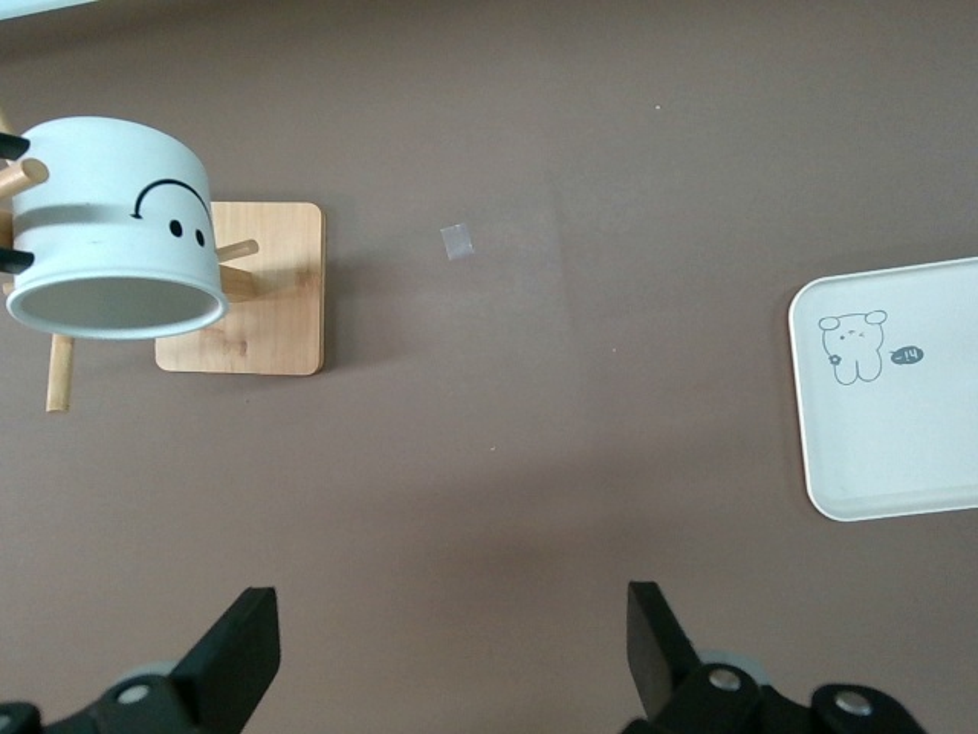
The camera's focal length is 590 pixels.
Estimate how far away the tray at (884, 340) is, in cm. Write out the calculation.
True size: about 21.9 cm
Opposite edges: (880, 271), (907, 514)
Size in pixels = sqrt((907 - 880)^2 + (514 - 271)^2) = 244 px
Depth = focal length * true size / size in pixels = 590 * 21.9 / 244 = 53.0 cm
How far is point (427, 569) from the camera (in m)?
0.560
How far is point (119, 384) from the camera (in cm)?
57.1
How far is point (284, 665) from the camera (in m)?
0.573
